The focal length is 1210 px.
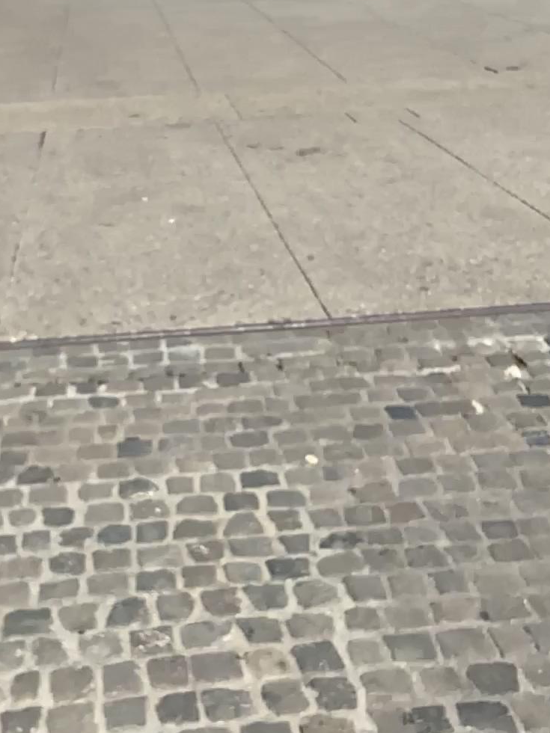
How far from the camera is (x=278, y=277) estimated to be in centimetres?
443

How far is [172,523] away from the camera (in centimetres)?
279

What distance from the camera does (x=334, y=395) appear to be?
3.43 m

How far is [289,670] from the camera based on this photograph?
2295mm

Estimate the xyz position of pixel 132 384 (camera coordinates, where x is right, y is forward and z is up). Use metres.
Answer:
(-0.42, 3.52, -0.05)

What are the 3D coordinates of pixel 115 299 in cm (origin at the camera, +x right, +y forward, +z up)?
(-57, 430, 24)

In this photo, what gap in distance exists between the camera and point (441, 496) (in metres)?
2.89

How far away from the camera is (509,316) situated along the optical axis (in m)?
4.01

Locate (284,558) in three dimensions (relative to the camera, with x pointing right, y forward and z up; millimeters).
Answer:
(20, 2654, -420)

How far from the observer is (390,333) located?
12.8 ft

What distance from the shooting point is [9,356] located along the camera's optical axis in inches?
147

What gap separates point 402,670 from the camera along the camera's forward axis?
2.29 meters
